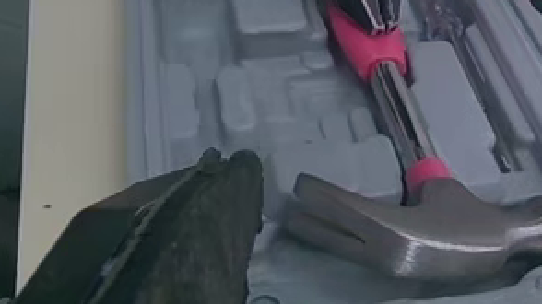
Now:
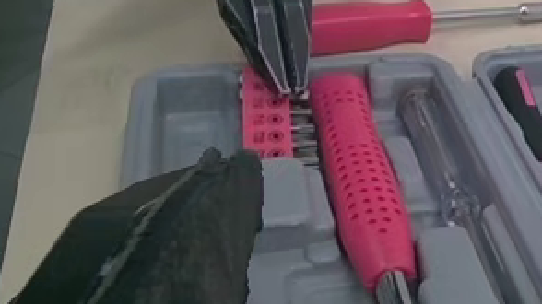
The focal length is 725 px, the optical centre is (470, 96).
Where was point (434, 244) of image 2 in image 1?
[421, 54]
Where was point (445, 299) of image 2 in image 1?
[432, 100]
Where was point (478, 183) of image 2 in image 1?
[461, 5]
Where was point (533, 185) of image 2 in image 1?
[512, 10]
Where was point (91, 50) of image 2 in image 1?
out of view
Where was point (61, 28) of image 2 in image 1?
out of view
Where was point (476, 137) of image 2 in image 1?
out of view
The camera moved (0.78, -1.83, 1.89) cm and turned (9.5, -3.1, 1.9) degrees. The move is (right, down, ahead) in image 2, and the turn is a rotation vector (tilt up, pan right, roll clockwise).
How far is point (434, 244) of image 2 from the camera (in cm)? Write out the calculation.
Same point in image 1: (421, 54)
Lens distortion: small
With the camera's turn undone = (421, 54) rotated by (-9.5, 3.1, -1.9) degrees = (461, 176)
Shift in y = 176 − 244 = -68 px
Pixels from centre = 176 − 96 = 80 px
Depth = (focal length × move down − pixels from centre × move ahead) / shift = (725 × (-1.83) − 80 × 1.89) / (-68) = (-1326.75 − 151.2) / (-68) = -1477.95 / (-68) = 21.7 cm
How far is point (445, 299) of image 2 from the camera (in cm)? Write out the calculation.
Same point in image 1: (432, 100)
Lens distortion: small
With the camera's turn undone = (432, 100) rotated by (-9.5, 3.1, -1.9) degrees = (473, 222)
Shift in y = 222 − 299 = -77 px
Pixels from centre = 222 − 96 = 126 px
Depth = (focal length × move down − pixels from centre × move ahead) / shift = (725 × (-1.83) − 126 × 1.89) / (-77) = (-1326.75 − 238.14) / (-77) = -1564.89 / (-77) = 20.3 cm
